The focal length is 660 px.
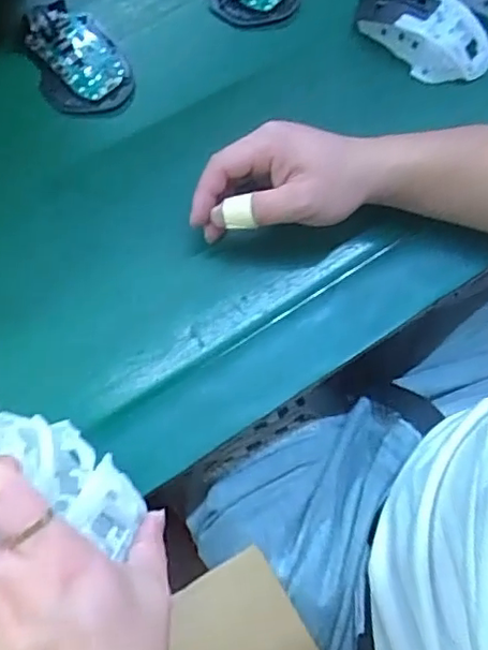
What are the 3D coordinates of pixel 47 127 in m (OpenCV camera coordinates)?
(-0.161, -0.162, 0.524)

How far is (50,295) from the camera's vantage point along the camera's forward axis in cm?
49.5

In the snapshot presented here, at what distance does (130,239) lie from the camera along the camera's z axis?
1.684 feet

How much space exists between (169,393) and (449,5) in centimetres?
37.3

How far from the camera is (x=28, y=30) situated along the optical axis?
0.54 meters

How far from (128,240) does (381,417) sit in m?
0.24

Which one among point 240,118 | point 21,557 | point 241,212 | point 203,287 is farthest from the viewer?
point 240,118

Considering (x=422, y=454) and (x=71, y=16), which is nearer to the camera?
(x=422, y=454)

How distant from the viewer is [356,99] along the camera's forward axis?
557 mm

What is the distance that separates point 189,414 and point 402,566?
0.17 m

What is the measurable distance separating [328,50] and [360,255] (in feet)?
0.60

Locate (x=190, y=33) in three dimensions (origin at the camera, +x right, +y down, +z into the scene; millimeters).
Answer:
(-46, -248, 549)

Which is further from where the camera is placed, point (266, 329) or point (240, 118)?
point (240, 118)

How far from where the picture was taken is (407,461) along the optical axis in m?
0.49

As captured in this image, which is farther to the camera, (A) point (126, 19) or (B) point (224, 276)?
(A) point (126, 19)

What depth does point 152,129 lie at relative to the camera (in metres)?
0.53

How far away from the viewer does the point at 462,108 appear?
556 millimetres

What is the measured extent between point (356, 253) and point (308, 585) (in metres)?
0.25

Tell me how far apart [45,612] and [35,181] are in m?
0.34

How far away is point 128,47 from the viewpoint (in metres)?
0.54

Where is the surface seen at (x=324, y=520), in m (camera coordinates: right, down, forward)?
(0.060, 0.149, 0.525)

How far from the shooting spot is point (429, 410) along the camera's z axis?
524 mm

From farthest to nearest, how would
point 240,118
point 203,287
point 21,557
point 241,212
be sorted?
point 240,118 → point 203,287 → point 241,212 → point 21,557
